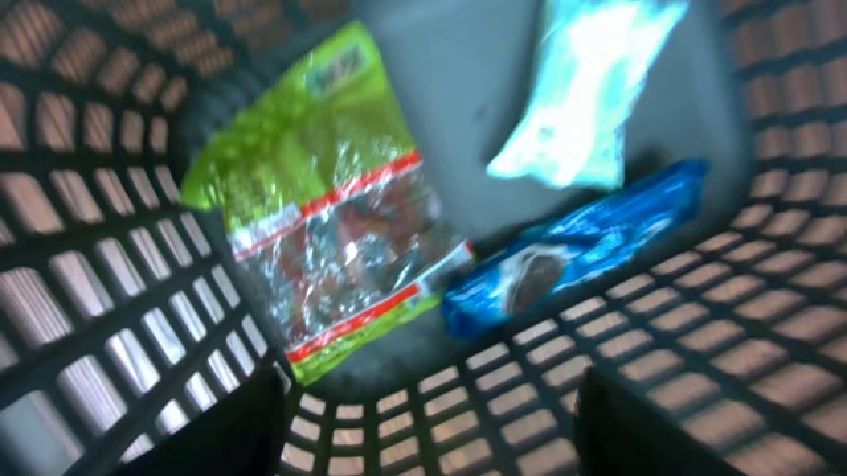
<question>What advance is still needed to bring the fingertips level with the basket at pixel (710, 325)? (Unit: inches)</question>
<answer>4.5 in.</answer>
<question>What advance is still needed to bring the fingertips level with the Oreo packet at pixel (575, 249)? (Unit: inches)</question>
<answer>6.7 in.</answer>
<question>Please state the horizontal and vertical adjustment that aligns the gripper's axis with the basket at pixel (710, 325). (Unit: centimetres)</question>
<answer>15.2 cm to the right; 7.0 cm down.</answer>
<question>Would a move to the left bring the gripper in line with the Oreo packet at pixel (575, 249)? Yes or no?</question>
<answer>No.</answer>
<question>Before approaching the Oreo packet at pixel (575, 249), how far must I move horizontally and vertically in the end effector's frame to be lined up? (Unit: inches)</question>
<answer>3.7 in to the right; 2.1 in down.</answer>
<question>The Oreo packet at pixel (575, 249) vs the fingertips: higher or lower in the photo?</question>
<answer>Higher.</answer>
